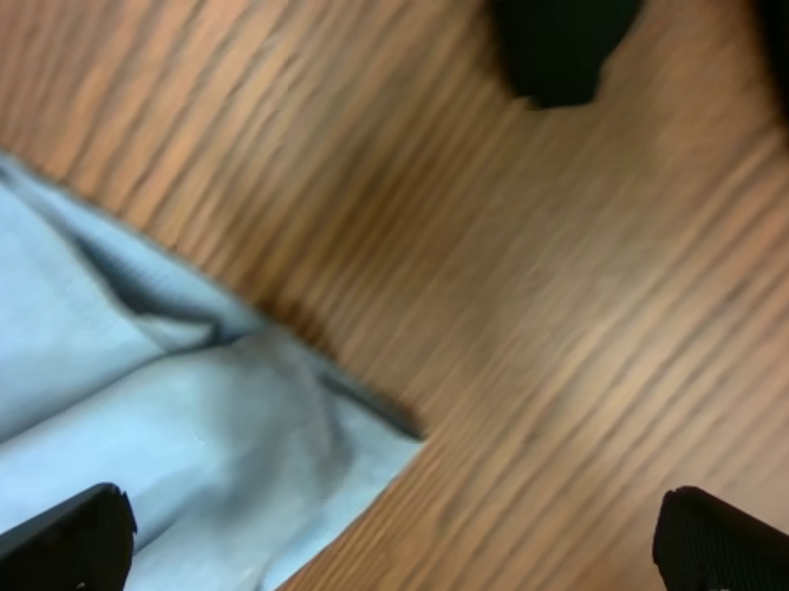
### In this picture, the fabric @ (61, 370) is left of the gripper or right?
Left

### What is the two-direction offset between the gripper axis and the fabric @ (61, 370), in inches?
Left 4.3 in; down 0.9 in

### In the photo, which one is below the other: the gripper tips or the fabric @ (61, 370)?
The gripper tips

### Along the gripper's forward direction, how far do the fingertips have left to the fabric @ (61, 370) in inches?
3.3 in

